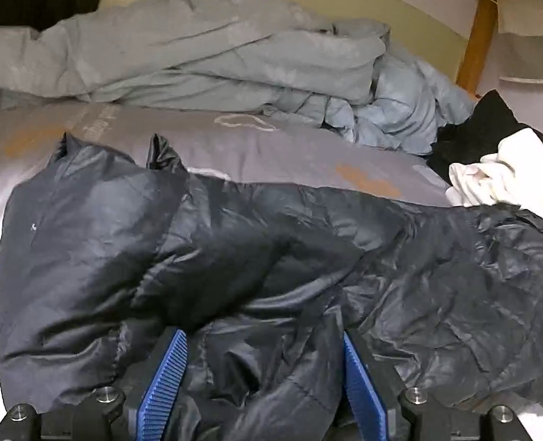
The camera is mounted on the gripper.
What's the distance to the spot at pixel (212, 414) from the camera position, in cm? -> 8.7cm
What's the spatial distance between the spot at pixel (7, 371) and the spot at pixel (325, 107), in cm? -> 83.9cm
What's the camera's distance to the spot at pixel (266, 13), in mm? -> 641mm
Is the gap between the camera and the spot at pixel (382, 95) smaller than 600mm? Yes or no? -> no
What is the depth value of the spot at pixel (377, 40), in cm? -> 76.0cm
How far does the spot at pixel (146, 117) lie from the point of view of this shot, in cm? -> 59.2cm
